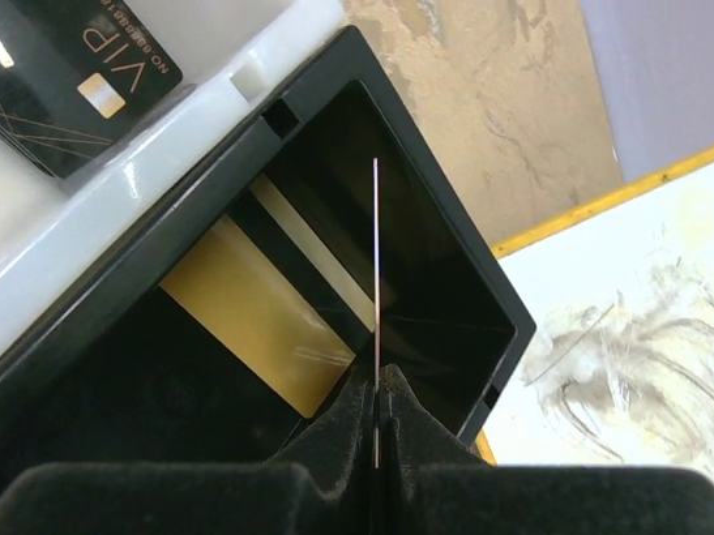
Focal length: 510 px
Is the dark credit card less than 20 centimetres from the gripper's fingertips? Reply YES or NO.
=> YES.
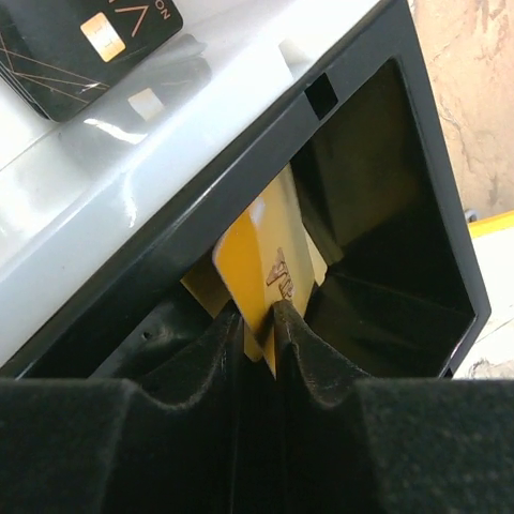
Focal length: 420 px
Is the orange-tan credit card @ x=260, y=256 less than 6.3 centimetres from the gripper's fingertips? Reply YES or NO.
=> YES.
